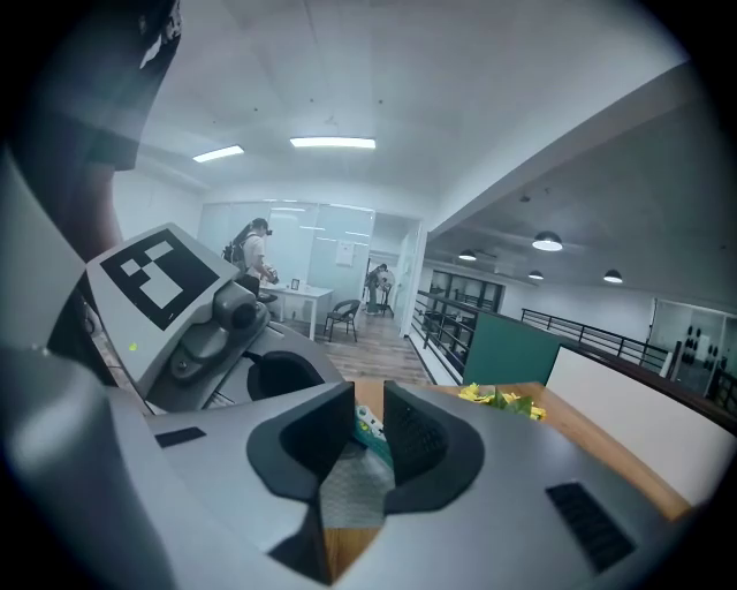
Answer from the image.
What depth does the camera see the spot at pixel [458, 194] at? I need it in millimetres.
1972mm.
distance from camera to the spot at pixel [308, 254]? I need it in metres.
3.016m.
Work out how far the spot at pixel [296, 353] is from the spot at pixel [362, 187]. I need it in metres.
3.405m.
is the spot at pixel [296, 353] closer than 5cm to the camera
Nope.
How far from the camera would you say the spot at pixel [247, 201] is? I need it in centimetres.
279.7cm.
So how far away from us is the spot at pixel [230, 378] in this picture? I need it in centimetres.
8.2cm.
